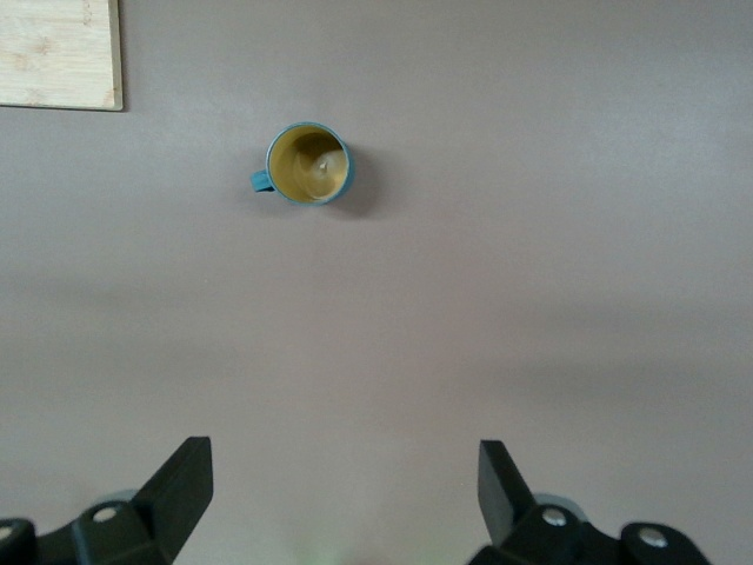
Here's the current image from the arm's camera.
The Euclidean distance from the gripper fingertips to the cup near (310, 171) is 43cm.
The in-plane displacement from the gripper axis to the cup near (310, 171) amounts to 7cm left and 15cm up.
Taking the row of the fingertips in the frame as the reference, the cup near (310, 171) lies above it.
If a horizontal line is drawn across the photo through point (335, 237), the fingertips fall below it.
